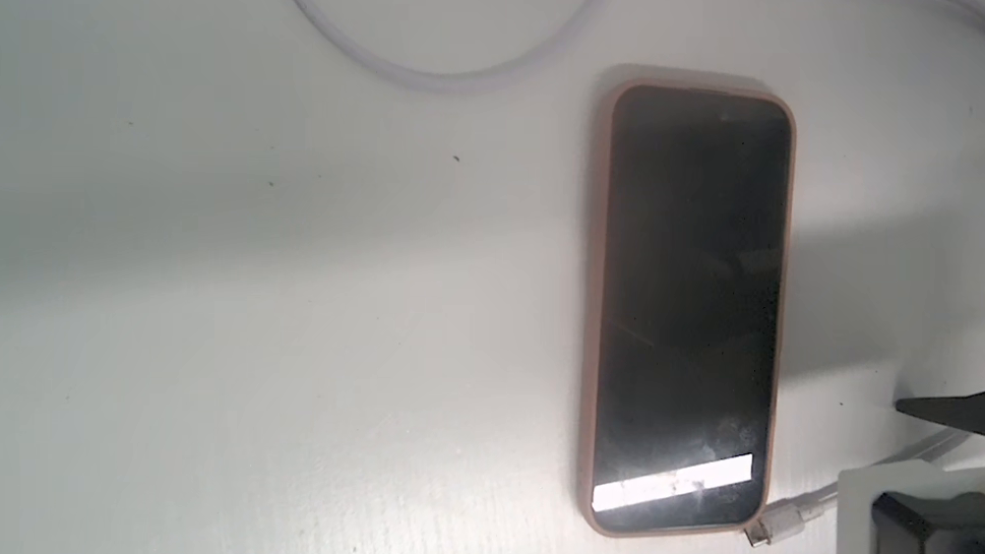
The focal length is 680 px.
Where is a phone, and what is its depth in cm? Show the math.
Position in the image: (689, 307)
Opposite edges: (667, 534), (701, 86)
Apparent size = sqrt((701 - 667)^2 + (534 - 86)^2) = 449 px
Actual size: about 15.0 cm
Distance = focal length * actual size / apparent size = 680 * 15.0 / 449 = 22.7 cm
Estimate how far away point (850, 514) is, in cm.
18.7
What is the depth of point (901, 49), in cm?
27.0
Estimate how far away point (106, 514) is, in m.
0.20
